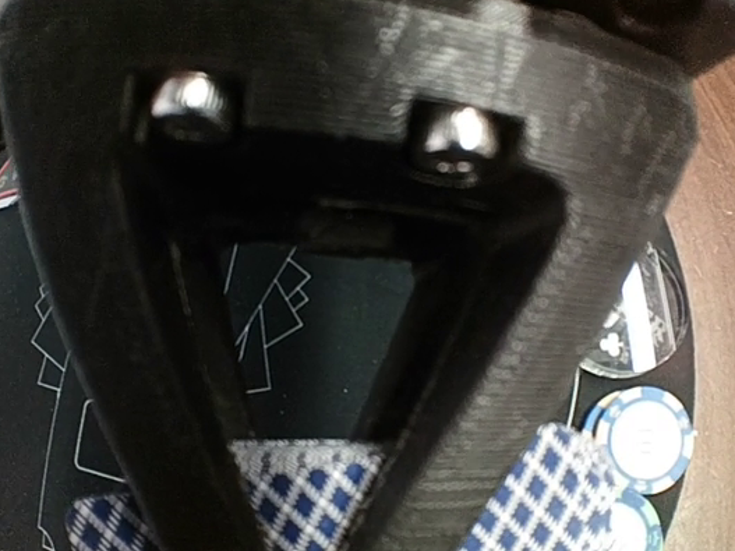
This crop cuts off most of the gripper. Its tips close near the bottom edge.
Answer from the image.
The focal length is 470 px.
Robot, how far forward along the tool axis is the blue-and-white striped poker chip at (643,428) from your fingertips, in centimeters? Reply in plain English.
Along the gripper's pointing direction, the blue-and-white striped poker chip at (643,428) lies ahead of the fingertips by 5.1 cm.
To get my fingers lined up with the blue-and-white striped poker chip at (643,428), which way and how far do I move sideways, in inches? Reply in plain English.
Centering the tool tip on the blue-and-white striped poker chip at (643,428) calls for a sideways translation of 3.7 in right.
